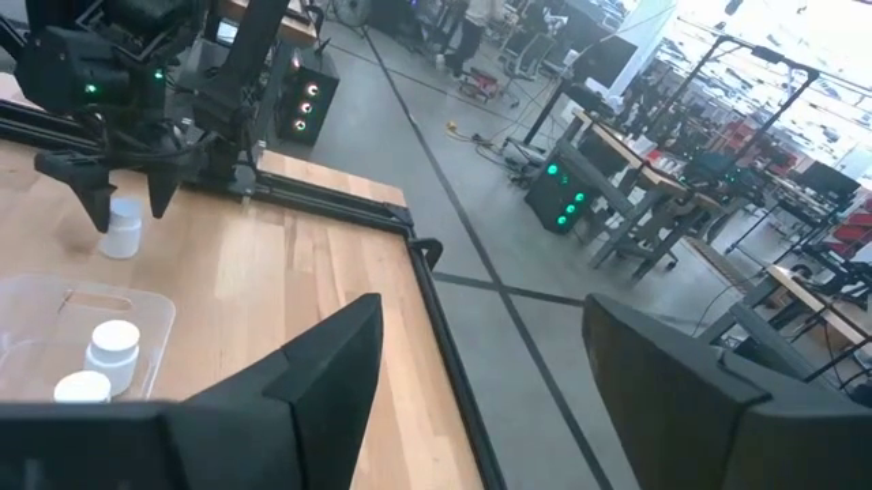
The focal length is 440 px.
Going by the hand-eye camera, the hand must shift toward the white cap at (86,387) down.
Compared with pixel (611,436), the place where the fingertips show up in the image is higher.
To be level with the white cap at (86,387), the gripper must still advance 7.4 inches.
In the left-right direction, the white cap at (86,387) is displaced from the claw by 11.4 inches to the left.
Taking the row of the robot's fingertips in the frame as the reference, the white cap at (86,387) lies below it.
